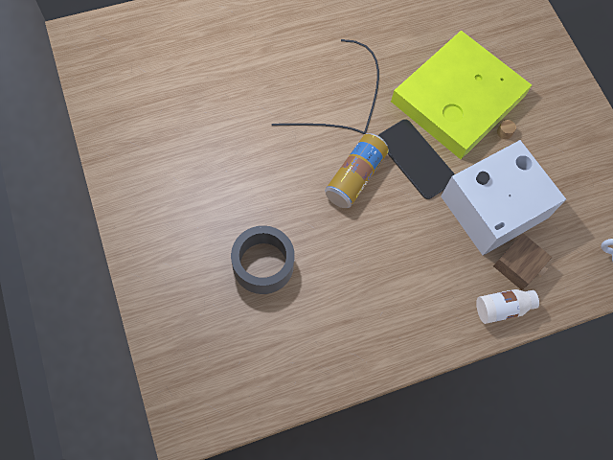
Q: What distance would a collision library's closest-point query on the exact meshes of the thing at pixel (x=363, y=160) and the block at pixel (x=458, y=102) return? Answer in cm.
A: roughly 9.3 centimeters
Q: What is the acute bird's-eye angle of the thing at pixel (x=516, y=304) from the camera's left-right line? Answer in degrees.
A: roughly 13 degrees
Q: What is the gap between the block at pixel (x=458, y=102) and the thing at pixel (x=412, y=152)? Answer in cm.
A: roughly 1.0 centimeters
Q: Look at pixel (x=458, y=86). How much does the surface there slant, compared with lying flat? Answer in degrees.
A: roughly 0 degrees
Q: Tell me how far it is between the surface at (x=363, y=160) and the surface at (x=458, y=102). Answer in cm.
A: roughly 22.2 centimeters
